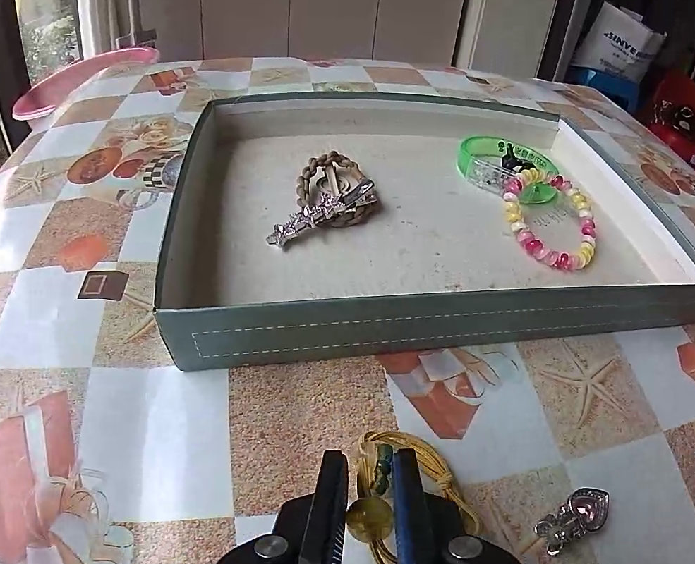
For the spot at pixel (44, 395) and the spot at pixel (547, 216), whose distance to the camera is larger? spot at pixel (547, 216)
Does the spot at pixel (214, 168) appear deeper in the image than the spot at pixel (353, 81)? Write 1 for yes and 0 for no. 0
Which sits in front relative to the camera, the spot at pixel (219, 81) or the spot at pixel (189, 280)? spot at pixel (189, 280)
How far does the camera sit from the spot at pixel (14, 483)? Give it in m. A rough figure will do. 0.12
